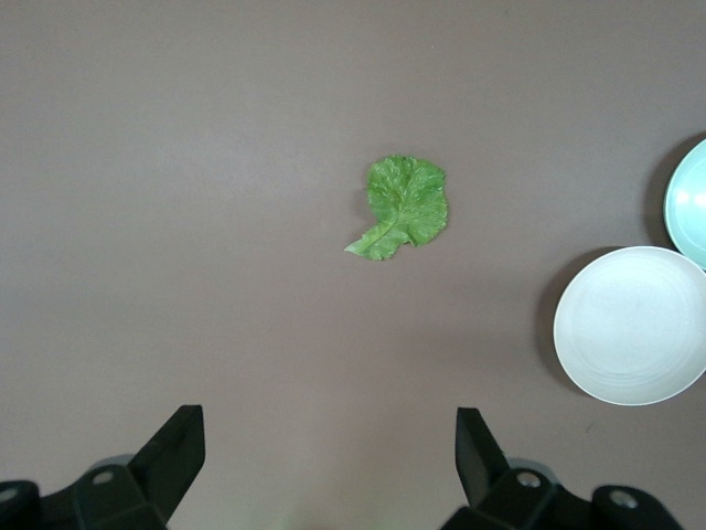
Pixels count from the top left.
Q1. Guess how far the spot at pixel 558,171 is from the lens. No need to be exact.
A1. It's about 59 cm away.

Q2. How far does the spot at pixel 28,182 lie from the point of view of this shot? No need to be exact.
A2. Around 63 cm.

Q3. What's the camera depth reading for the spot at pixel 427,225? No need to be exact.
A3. 60 cm, roughly.

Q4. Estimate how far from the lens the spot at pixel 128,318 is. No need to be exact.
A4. Its depth is about 65 cm.

